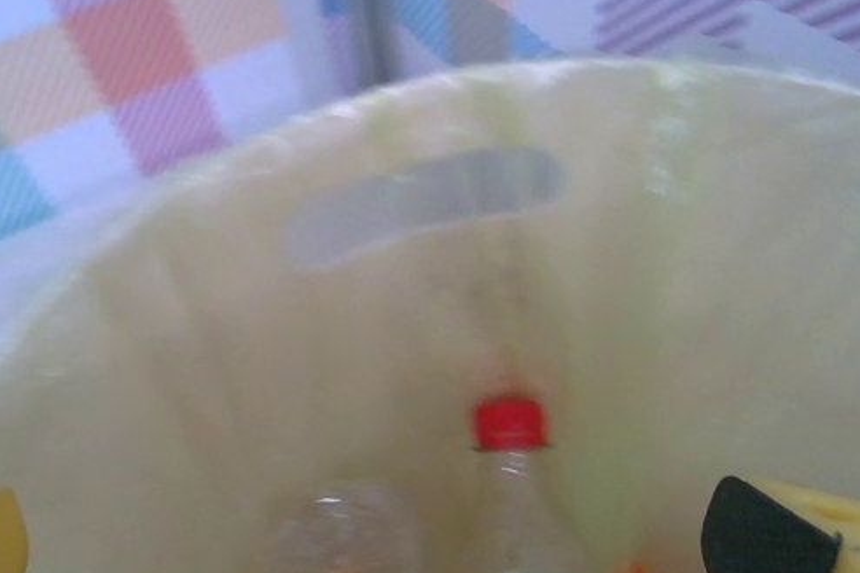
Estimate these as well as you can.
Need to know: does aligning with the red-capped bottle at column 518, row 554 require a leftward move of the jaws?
no
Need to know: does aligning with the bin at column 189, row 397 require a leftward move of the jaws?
yes
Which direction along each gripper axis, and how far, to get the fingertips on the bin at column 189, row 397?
It's 2.0 in left, 2.1 in down and 3.7 in forward in the gripper's frame.
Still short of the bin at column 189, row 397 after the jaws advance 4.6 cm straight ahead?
yes
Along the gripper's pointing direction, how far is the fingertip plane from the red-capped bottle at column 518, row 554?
4.9 in along the approach axis.
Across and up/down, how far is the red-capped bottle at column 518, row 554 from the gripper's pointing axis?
Shift 2.5 in right and 6.0 in down.
